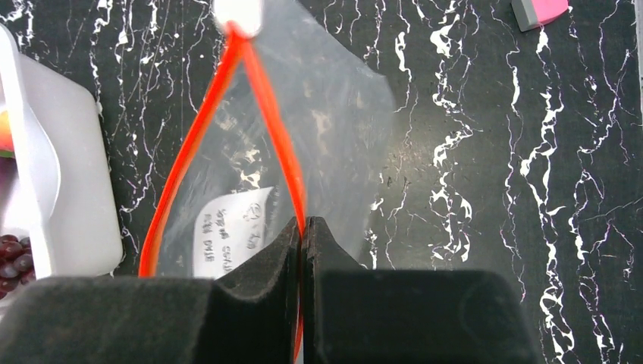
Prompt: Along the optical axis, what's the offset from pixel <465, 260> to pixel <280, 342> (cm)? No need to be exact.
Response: -33 centimeters

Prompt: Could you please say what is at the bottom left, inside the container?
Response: Dark red grapes

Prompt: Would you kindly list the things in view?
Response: Clear bag with orange-red edging, white container, grapes, another fruit, pink-and-grey object, black gripper, marbled surface

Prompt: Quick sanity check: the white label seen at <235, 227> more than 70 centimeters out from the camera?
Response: nope

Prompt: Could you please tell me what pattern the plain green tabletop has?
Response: The tabletop isn't plain green; it is black with white marble-like veins.

